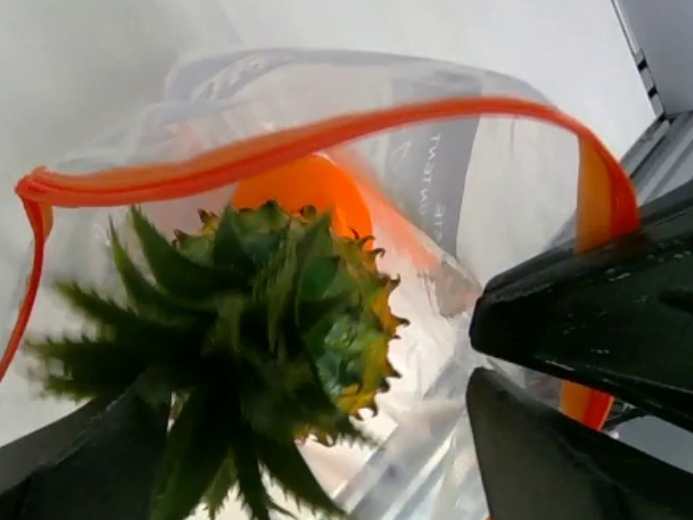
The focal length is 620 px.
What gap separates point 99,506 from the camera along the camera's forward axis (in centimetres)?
9.9

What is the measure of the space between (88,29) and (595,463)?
0.32 meters

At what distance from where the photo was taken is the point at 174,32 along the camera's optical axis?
1.136ft

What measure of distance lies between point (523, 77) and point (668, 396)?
1.415 feet

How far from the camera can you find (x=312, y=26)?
39.6 centimetres

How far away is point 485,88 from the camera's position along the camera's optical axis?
1.577 ft

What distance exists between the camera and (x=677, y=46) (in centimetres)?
63.8

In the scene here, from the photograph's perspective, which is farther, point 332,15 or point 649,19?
point 649,19

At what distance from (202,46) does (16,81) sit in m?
0.10

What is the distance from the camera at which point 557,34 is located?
53.0cm

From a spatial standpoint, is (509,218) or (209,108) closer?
(209,108)

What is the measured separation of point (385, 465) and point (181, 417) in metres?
0.29

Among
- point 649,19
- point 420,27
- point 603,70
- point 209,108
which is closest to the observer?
point 209,108

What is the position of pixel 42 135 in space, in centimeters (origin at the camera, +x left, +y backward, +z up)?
(15.1, -30.7, 6.1)

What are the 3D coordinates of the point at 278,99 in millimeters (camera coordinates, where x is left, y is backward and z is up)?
(41, -377, 95)

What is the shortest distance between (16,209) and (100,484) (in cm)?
24.1

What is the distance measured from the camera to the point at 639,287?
0.364 ft

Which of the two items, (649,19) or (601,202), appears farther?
(649,19)

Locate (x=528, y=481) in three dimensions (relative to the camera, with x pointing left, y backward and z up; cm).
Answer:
(-3.2, -10.8, -3.9)

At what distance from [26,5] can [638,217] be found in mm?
305

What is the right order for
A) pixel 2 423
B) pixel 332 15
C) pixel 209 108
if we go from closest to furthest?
pixel 2 423 < pixel 209 108 < pixel 332 15

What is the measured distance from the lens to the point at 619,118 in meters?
0.58

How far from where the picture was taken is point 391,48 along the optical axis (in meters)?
0.43
